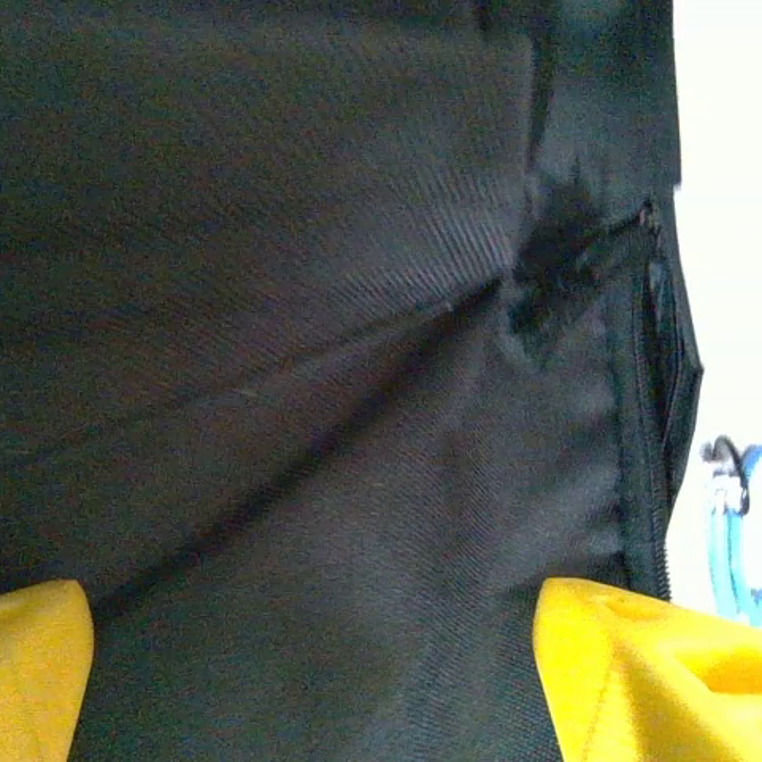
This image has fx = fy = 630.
**Question:** Is the big black soft cloth backpack at (194, 357) inside 100 millimeters of the manipulator's finger tips? Format: JSON
**Answer:** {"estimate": true}

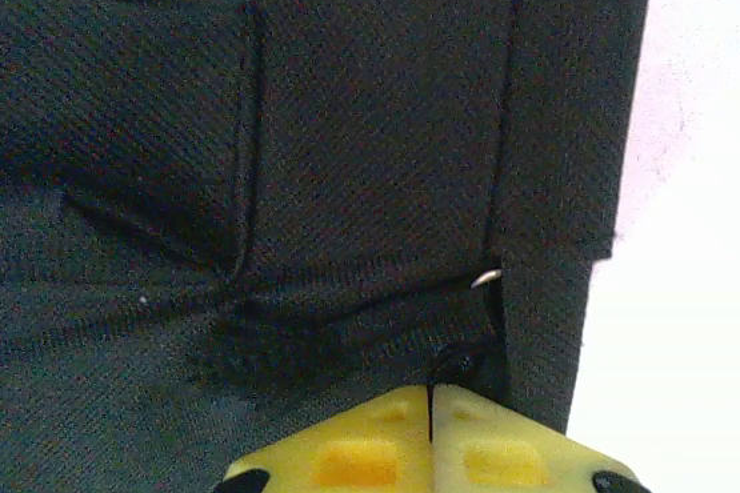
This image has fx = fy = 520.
**Question:** Is the black backpack at (312, 144) inside 40 millimeters of the manipulator's finger tips? Format: JSON
**Answer:** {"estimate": false}

